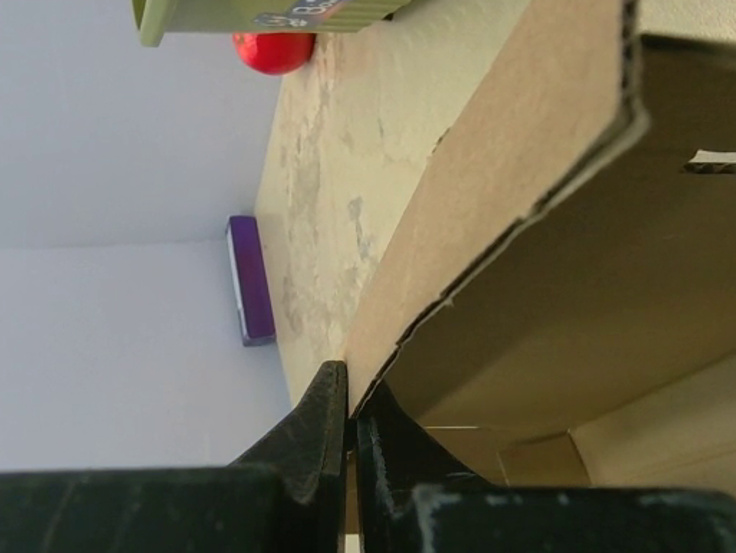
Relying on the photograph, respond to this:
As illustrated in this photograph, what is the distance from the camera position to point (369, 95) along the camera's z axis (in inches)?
17.69

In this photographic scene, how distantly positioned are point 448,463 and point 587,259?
61 millimetres

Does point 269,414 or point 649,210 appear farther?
point 269,414

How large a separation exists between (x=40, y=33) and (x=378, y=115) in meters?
0.353

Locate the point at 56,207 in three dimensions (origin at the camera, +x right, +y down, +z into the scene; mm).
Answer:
(-409, -90, 736)

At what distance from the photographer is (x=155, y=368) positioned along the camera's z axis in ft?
2.501

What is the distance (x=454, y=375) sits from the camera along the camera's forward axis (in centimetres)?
17.3

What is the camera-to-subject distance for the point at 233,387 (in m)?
0.782

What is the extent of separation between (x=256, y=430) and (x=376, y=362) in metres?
0.701

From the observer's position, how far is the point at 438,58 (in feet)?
1.163

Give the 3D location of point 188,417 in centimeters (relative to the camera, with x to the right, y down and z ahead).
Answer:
(-24.0, 18.8, 74.2)

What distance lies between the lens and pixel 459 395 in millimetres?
191

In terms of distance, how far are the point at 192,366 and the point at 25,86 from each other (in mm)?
393

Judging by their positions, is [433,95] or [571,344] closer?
[571,344]

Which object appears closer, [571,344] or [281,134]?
[571,344]

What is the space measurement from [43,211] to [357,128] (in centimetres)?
49.5

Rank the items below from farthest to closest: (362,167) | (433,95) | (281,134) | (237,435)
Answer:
(237,435) → (281,134) → (362,167) → (433,95)

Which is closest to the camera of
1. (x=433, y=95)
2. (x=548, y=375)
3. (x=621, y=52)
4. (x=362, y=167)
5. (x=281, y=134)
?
(x=621, y=52)

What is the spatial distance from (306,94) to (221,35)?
0.371ft

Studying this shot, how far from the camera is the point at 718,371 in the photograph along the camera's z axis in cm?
20.0

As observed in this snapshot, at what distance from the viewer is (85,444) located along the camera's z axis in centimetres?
68.5

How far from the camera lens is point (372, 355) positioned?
110 millimetres

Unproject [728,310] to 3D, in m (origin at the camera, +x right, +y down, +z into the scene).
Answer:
(0.102, 0.010, 0.159)
